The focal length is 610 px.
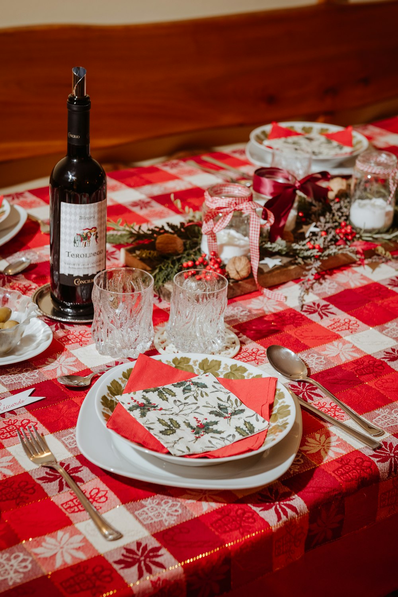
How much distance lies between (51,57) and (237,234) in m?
1.39

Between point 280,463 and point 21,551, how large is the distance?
286 millimetres

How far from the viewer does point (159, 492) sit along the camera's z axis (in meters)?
0.67

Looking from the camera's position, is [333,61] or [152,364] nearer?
[152,364]

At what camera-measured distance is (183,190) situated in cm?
155

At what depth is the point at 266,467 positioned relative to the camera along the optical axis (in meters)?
0.68

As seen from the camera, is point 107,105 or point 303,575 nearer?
point 303,575

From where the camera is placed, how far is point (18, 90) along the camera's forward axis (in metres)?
2.14

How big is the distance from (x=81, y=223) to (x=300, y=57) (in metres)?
2.22

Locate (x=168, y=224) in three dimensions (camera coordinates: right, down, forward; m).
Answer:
(-0.06, -0.15, 1.22)

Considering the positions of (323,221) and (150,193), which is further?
(150,193)

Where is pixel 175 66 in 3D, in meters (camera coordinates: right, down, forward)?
(-0.09, -0.94, 2.45)

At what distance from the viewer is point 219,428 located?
707mm

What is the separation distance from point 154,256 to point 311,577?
63 centimetres

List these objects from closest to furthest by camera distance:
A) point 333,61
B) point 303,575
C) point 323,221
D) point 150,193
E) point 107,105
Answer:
point 303,575
point 323,221
point 150,193
point 107,105
point 333,61

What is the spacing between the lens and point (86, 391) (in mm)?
827

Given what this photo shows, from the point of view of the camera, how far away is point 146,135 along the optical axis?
99.0 inches

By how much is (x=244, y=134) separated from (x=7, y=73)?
4.18 ft

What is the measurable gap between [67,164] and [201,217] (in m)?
0.47

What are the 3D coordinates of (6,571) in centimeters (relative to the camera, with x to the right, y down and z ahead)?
(-18, 25, 56)

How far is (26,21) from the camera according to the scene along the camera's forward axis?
215cm

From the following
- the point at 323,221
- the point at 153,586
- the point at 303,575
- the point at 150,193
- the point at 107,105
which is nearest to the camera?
the point at 153,586

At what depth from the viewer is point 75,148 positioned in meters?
0.87
